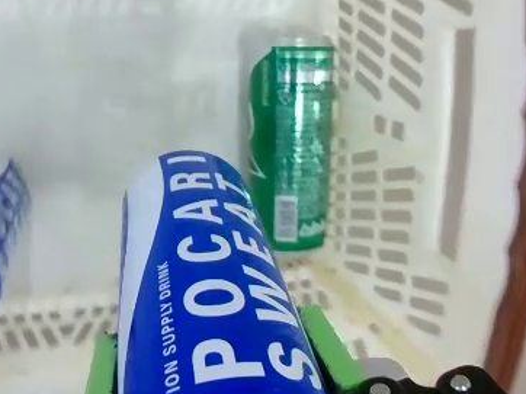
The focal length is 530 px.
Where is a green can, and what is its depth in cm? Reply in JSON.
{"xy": [294, 146], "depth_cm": 31.0}
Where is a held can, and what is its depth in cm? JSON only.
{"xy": [209, 310], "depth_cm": 11.5}
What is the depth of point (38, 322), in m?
0.321
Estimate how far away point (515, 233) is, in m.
0.173
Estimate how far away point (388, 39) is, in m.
0.259
